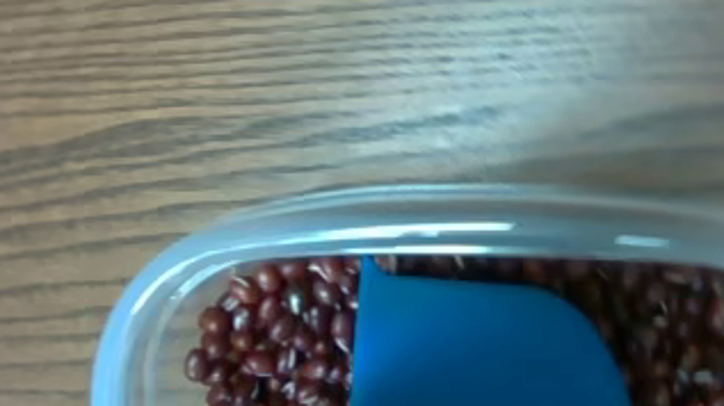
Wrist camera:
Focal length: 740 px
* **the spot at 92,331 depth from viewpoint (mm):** 240
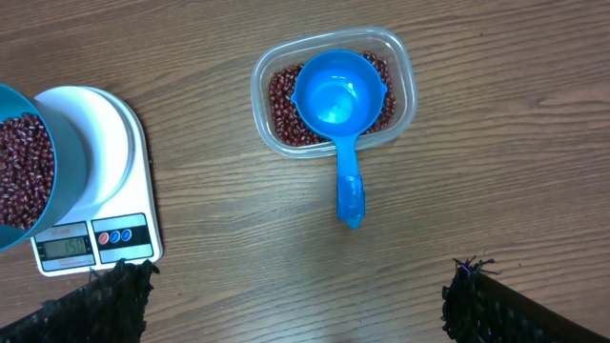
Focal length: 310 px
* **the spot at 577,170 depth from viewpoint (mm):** 359
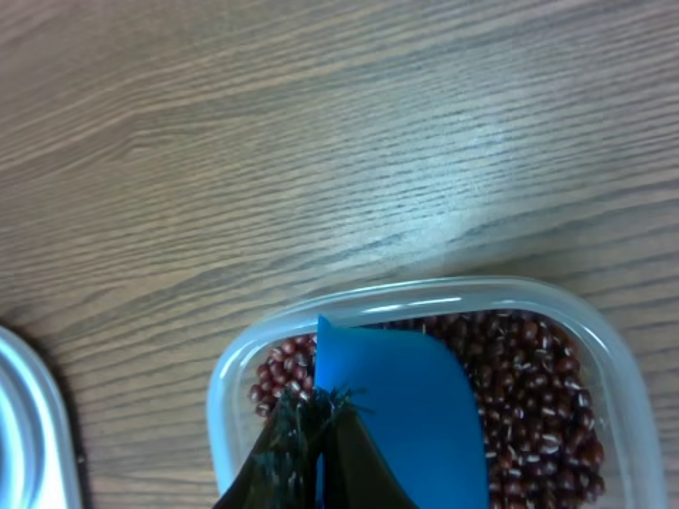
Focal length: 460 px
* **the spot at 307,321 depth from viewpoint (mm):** 175
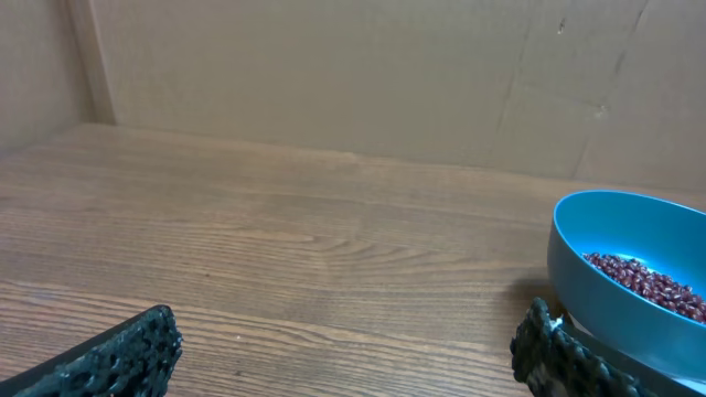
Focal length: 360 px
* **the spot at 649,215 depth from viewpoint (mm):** 341
